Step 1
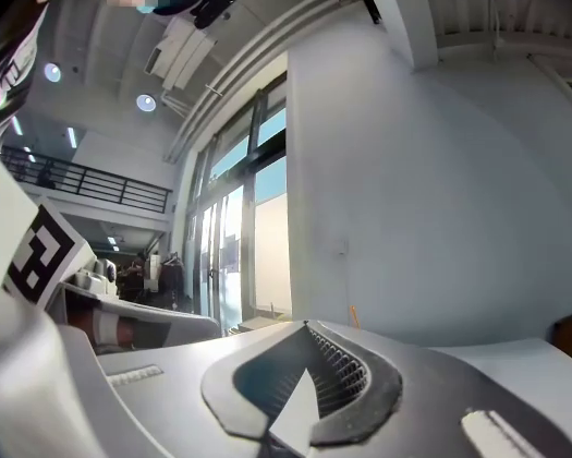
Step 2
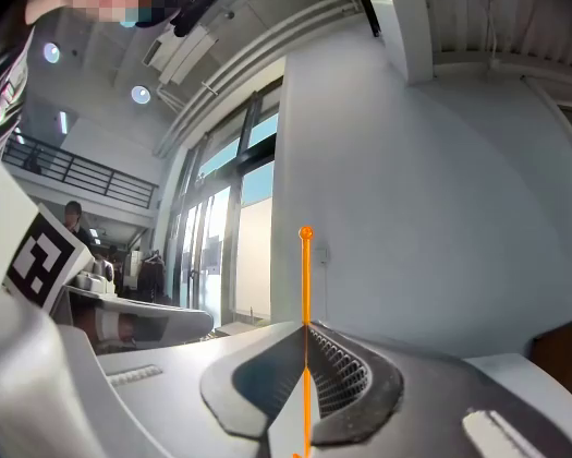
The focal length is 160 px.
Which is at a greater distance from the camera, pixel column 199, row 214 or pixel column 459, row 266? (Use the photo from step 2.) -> pixel column 199, row 214
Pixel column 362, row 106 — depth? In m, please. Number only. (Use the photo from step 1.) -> 0.93
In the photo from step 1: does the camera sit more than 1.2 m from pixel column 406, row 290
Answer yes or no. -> No
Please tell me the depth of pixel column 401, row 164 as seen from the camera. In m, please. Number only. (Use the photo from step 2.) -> 0.72
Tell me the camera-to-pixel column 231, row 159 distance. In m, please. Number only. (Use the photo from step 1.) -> 2.88
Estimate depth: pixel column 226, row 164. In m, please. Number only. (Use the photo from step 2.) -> 2.40
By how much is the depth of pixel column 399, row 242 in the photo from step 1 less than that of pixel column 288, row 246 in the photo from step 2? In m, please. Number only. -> 0.38
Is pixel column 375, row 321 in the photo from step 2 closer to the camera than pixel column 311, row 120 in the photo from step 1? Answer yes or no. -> Yes
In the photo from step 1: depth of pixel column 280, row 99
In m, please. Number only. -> 2.43
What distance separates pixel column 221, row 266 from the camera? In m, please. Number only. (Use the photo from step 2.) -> 1.88
